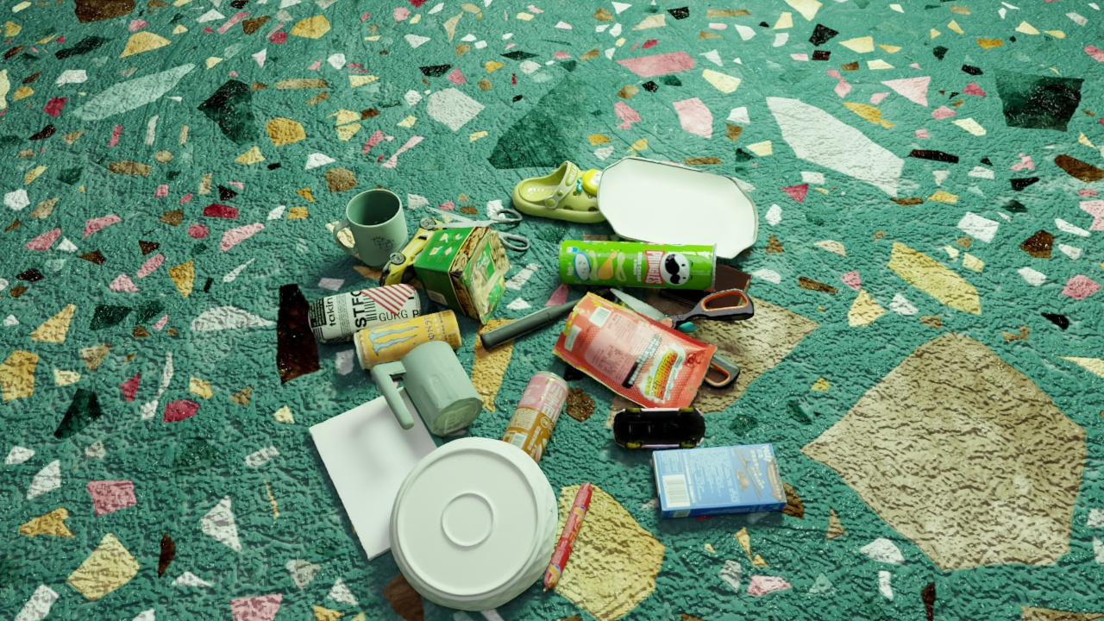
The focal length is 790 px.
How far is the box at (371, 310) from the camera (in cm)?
117.9
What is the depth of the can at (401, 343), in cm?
113.8
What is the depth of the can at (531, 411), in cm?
104.8
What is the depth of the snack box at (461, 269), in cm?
119.3
